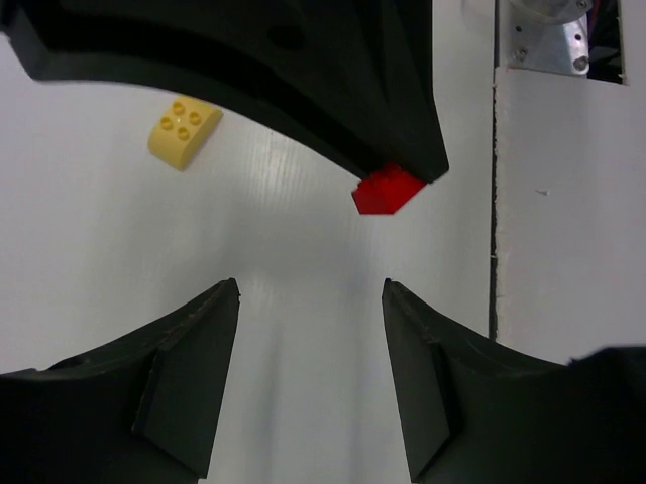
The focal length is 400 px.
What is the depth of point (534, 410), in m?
0.049
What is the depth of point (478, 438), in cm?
6.2
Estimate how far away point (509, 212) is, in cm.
34.3
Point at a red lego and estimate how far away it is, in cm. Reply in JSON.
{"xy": [385, 192], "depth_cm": 13.3}
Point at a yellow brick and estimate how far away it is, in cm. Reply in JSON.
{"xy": [185, 126], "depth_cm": 31.6}
